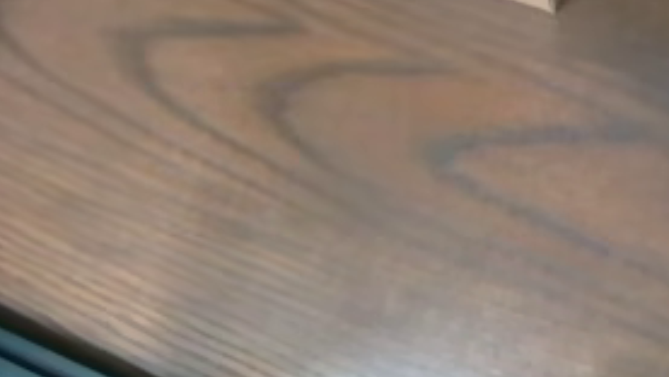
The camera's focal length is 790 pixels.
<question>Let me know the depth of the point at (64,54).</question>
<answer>Looks like 48.5 cm.</answer>
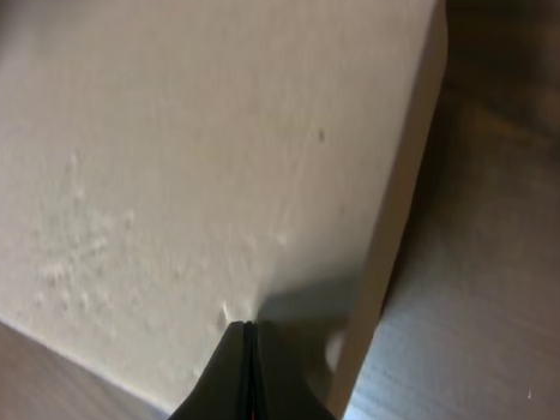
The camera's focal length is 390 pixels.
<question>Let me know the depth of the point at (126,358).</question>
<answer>Looks like 11.4 cm.</answer>
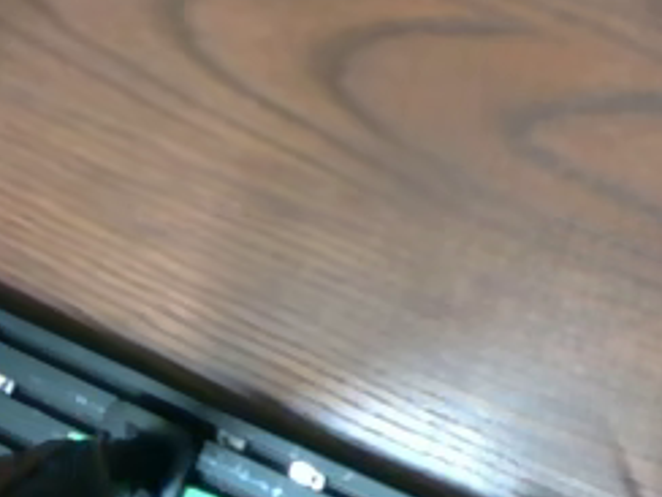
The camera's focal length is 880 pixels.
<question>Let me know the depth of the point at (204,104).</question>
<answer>Looks like 45.2 cm.</answer>
